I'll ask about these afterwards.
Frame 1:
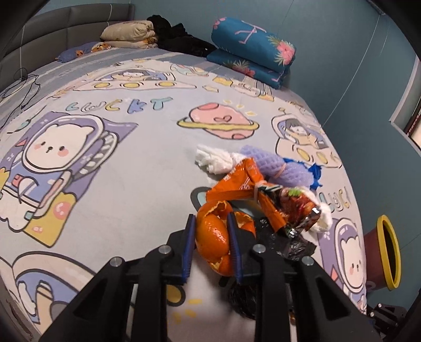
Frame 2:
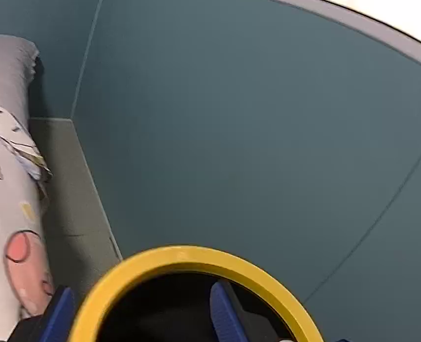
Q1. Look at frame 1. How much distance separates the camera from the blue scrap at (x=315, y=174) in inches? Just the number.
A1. 10.5

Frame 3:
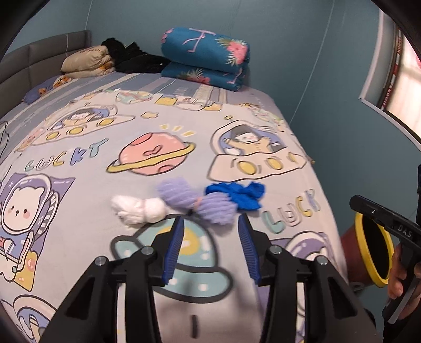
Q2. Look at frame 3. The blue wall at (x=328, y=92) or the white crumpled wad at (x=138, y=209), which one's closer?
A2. white crumpled wad

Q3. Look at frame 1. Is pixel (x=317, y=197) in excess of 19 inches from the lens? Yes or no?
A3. No.

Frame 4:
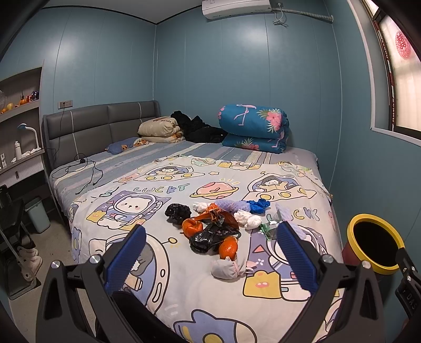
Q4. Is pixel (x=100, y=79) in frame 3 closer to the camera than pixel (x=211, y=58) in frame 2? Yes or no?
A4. No.

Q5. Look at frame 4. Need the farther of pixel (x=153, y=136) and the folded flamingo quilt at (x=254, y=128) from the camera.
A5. pixel (x=153, y=136)

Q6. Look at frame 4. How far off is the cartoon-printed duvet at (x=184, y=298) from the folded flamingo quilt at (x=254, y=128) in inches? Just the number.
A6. 53.3

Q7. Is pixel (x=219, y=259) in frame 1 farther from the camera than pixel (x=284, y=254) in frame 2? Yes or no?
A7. No.

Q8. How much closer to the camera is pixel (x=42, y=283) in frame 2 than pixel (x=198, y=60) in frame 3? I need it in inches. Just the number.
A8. 22.8

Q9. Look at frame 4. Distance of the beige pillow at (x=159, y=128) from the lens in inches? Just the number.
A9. 75.6

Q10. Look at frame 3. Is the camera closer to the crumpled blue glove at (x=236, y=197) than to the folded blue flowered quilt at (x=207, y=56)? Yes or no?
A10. Yes.

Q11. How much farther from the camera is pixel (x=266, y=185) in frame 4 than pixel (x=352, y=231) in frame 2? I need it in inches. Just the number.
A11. 12.9

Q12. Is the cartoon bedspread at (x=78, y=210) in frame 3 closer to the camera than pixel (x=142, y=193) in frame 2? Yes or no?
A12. Yes.

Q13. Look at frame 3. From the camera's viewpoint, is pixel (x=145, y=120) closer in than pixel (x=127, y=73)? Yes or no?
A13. Yes.

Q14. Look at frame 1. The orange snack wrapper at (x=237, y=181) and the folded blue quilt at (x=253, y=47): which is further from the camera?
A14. folded blue quilt

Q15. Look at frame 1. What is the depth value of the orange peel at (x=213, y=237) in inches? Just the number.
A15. 4.1

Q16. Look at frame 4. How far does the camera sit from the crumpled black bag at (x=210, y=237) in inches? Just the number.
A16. 14.3

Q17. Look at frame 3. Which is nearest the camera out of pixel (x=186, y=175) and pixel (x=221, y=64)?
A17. pixel (x=186, y=175)

